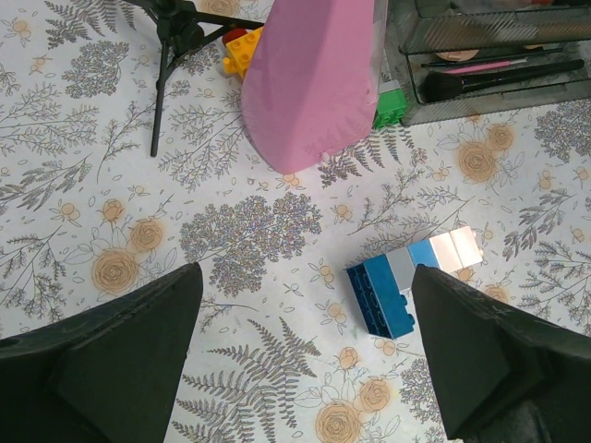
Would moving the gripper right in the camera's view bring it closer to the pink pencil at x=486, y=66?
Answer: Yes
Suppose a toy car drives from the pink pencil at x=486, y=66 straight to the photo's left side. Does it have to cross the middle of the photo?
Answer: Yes
Which side should I shove the fluffy black brush at x=442, y=87 from, left or right, so it slides out of the frame across the closer side edge?
Answer: Left
